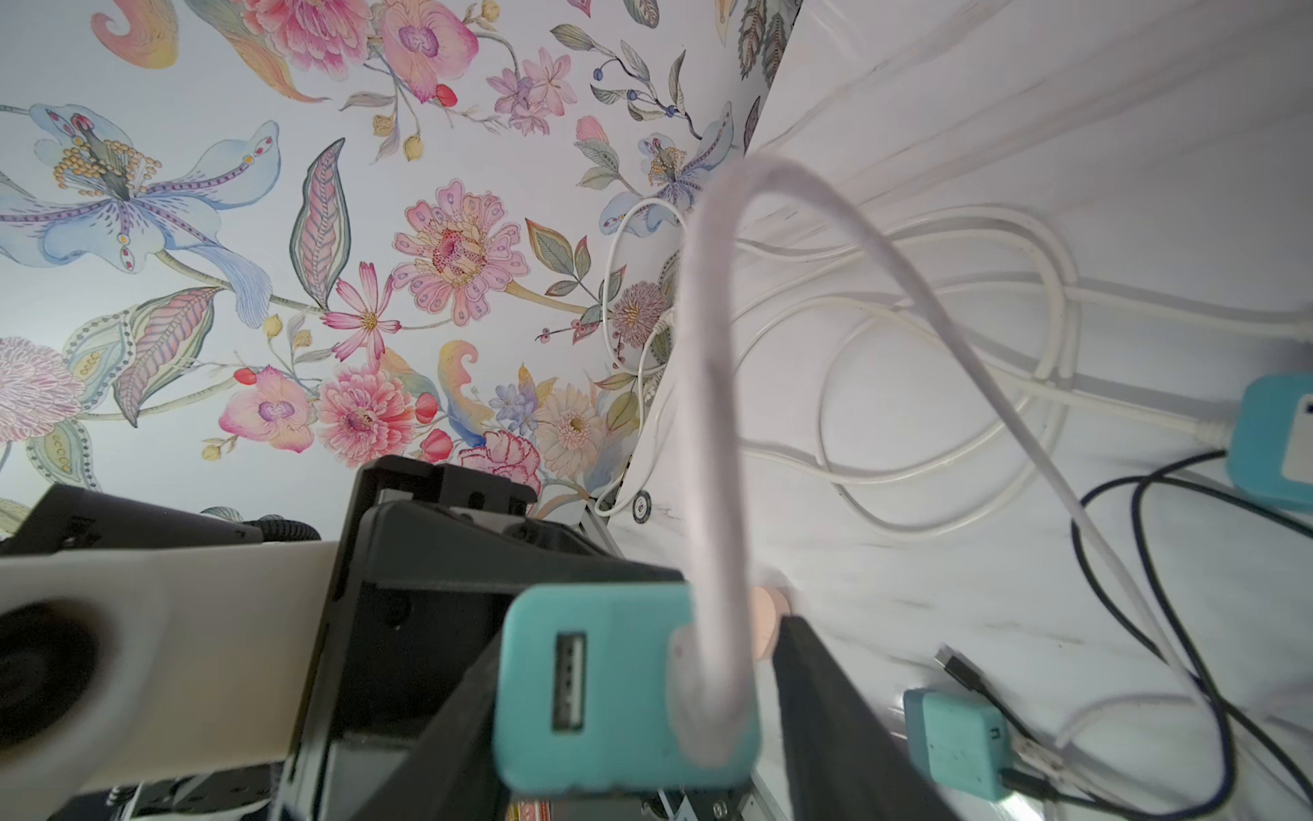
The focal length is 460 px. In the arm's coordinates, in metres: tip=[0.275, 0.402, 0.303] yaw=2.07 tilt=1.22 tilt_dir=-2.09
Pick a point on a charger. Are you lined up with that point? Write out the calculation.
Charger: pixel (604, 696)
Where the gripper would land, going straight down: (1095, 649)
Offset right in the image ≈ 0.018 m (as if seen from straight overhead; perspective puts the point's pixel left of the landing spot)
Offset up in the image ≈ -0.005 m
Image right, in the arm's axes = (cos(yaw), sin(yaw)) = (cos(2.07), sin(2.07)) = (-0.479, 0.878)
Image up, in the arm's axes = (-sin(yaw), cos(yaw)) = (-0.878, -0.479)
Move = offset right × image right + offset up × image up = 0.018 × (-0.479, 0.878) + (-0.005) × (-0.878, -0.479) = (-0.004, 0.018) m
New position = tip + move = (0.275, 0.402) + (-0.004, 0.018) = (0.271, 0.420) m
Length of the move = √((-0.004)² + 0.018²) = 0.018 m
Lined up (within 0.02 m)? 0.018 < 0.02, so yes
